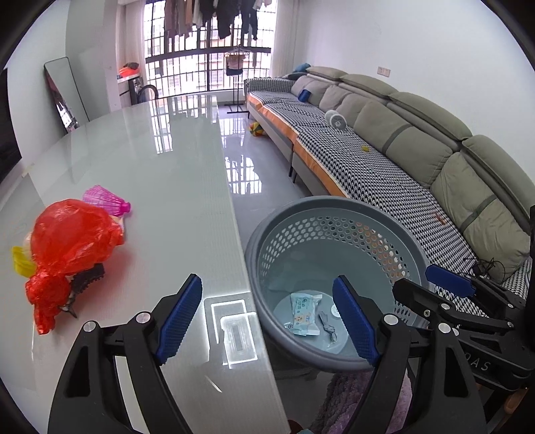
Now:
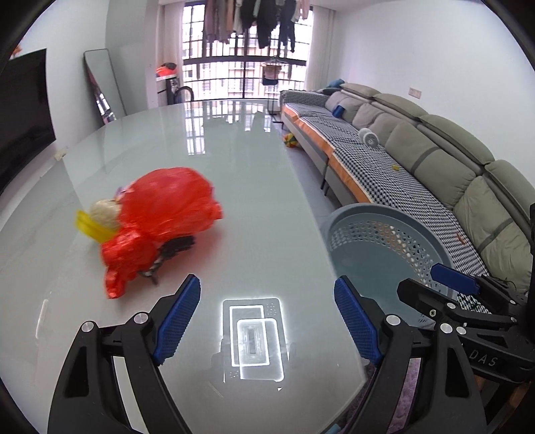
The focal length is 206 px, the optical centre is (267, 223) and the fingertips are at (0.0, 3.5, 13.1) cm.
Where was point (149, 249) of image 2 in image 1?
[61, 285]
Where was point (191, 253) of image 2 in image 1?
[105, 280]
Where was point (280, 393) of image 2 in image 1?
out of view
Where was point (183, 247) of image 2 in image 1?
[91, 279]
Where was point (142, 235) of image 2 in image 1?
[48, 275]
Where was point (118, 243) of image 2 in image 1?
[32, 284]
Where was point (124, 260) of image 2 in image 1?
[40, 299]
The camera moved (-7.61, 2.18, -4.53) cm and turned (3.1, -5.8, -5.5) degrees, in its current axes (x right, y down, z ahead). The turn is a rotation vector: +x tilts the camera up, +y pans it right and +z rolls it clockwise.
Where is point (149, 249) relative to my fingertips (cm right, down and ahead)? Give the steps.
Same point in image 1: (61, 285)
Lens distortion: too large to triangulate
Depth by eye ≈ 16.5 cm
Right of the camera ≈ -10.8 cm
Down from the camera ≈ 2.5 cm
From the fingertips = (right, down, depth) - fingertips = (-10.8, 2.5, 16.5) - (0.0, 3.5, 13.1) = (-10.8, -1.0, 3.4) cm
Between the fingers? no
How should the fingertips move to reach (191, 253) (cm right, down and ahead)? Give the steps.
Same point in image 1: (105, 280)
Lens distortion: too large to triangulate
Depth by eye ≈ 22.0 cm
Right of the camera ≈ -8.7 cm
Down from the camera ≈ 3.5 cm
From the fingertips = (right, down, depth) - fingertips = (-8.7, 3.5, 22.0) - (0.0, 3.5, 13.1) = (-8.7, 0.0, 8.9) cm
Between the fingers? no
